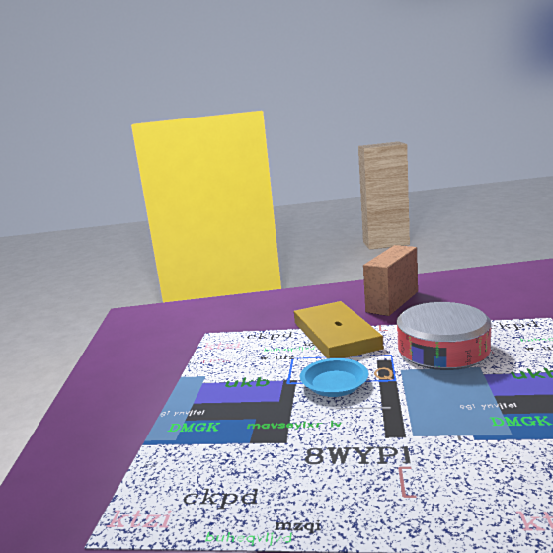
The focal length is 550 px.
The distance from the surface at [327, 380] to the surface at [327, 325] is 9 cm.
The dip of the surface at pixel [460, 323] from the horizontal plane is 0°.
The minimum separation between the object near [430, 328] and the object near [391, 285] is 6 cm.
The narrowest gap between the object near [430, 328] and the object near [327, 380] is 4 cm.
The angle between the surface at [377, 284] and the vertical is 0°.
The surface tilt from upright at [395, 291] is 0°.
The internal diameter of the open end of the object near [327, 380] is 5 cm.
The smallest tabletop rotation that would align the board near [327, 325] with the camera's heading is 15°.
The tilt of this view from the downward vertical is 72°.
